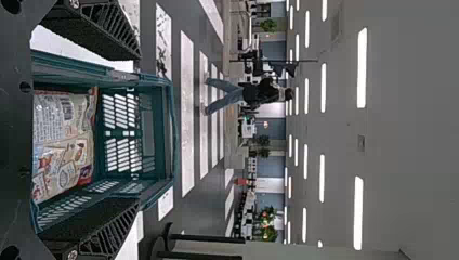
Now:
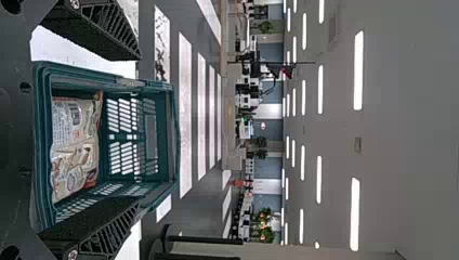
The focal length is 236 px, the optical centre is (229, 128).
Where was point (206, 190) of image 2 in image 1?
[208, 188]
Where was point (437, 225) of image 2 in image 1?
[443, 225]
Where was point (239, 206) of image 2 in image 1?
[242, 205]
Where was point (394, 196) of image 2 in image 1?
[398, 195]
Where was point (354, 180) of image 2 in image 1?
[357, 179]
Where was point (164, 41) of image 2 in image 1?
[165, 39]
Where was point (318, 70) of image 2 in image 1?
[321, 69]
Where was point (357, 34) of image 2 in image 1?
[361, 32]
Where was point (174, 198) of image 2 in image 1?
[176, 197]
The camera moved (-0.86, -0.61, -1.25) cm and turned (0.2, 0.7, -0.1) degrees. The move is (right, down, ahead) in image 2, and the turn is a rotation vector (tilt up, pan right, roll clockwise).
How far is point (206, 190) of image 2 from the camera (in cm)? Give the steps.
Same point in image 1: (208, 188)
Lens distortion: small
With the camera's turn undone = (208, 188) rotated by (-0.2, -0.7, 0.1) degrees = (205, 189)
Shift in x = 205 - 206 = -1 px, too small to triangulate
Estimated depth ~ 473.2 cm
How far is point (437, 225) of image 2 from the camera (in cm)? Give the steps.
Same point in image 1: (443, 225)
Lens distortion: small
With the camera's turn undone = (443, 225) rotated by (-0.2, -0.7, 0.1) degrees = (438, 225)
Shift in x = 438 - 437 = 1 px, too small to triangulate
Estimated depth ~ 214.1 cm
